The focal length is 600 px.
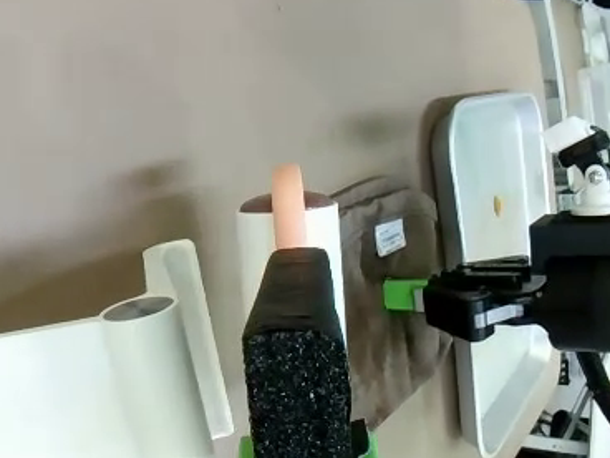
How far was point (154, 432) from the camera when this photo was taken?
17.7cm

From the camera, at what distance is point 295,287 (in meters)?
0.128

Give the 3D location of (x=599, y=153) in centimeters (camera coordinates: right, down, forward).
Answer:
(18.3, -4.9, 34.3)

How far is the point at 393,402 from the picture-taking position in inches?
17.38

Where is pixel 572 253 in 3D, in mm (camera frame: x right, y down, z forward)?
(164, 12, 344)

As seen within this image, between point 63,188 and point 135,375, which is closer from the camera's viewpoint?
point 135,375

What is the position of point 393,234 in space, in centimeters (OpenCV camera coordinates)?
(6.5, 0.4, 44.1)

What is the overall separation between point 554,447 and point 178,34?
206.4 centimetres

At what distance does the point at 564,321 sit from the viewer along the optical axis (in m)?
0.341

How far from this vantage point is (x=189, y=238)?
29.9 centimetres

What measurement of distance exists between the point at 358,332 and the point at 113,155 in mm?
214

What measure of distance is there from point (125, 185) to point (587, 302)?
0.265 meters

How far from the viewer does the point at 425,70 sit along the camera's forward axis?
20.10 inches

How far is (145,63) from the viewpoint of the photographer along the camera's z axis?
27.7 centimetres

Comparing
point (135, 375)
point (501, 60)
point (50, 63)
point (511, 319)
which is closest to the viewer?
point (135, 375)

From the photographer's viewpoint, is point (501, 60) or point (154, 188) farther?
point (501, 60)

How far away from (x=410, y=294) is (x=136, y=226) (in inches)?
8.32

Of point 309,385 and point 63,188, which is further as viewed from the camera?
point 63,188

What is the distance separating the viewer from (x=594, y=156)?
341 millimetres

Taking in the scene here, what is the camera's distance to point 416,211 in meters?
0.473

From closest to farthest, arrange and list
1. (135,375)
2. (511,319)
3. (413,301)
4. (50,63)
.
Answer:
(135,375) < (50,63) < (511,319) < (413,301)

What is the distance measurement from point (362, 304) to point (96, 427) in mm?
246

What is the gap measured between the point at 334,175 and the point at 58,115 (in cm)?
20.2
